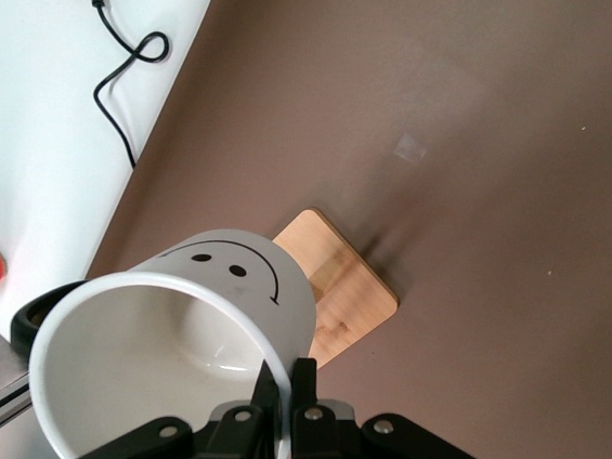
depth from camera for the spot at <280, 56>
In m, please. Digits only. 0.468
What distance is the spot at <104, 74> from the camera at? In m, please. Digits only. 0.555
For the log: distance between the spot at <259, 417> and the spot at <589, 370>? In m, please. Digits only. 0.457
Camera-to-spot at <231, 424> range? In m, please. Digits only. 0.114
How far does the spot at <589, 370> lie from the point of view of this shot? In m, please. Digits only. 0.435
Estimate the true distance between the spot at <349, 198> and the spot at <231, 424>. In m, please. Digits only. 0.383
